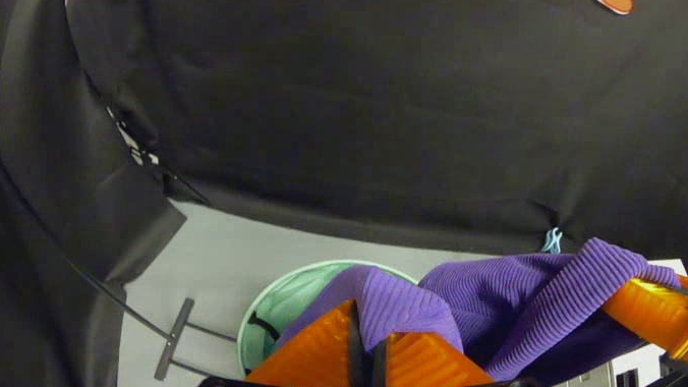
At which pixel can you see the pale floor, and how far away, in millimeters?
(221, 250), 922 millimeters

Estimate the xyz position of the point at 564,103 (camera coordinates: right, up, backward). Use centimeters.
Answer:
(51.0, 22.7, -60.2)

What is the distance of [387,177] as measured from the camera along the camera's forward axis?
32.52 inches

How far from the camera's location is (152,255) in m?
0.882

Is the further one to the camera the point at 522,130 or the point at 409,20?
the point at 522,130

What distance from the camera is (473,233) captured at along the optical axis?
99.4cm

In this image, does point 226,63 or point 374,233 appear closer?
point 226,63

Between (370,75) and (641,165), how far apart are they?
799 mm

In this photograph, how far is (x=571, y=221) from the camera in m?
0.879

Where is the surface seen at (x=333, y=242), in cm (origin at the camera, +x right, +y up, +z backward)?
(-3.4, -17.3, -99.0)

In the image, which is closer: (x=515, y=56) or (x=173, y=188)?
(x=515, y=56)

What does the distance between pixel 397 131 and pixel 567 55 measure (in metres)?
0.440

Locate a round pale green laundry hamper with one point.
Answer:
(285, 298)

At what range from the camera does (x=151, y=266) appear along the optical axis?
0.856 metres

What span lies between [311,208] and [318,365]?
86.2 centimetres

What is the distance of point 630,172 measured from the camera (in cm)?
65.3

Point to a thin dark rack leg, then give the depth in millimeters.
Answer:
(177, 327), 731 millimeters

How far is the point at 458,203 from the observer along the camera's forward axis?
0.882 meters

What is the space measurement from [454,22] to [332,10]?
0.232m

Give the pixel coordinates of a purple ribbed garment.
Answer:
(525, 290)

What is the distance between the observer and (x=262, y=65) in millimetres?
617
